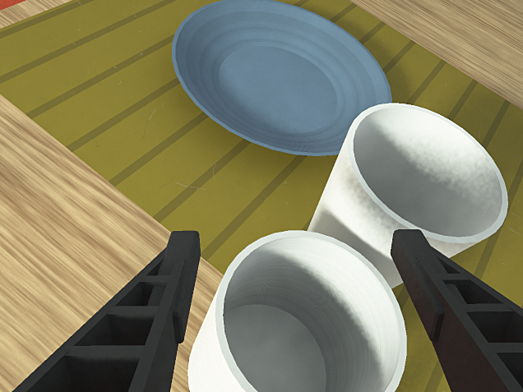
The cup at [411, 184] is at a depth of 26.4 centimetres.
The estimated depth of the mug at [300, 322] from the camera is 26.2 centimetres.
Seen from the camera, the plate at [276, 74] lies at a depth of 38.5 centimetres.
Measured from the camera, the closer of pixel [105, 251] and pixel [405, 1] is pixel [105, 251].
Along the camera's viewing axis, pixel [367, 320] is 20.8 centimetres out.
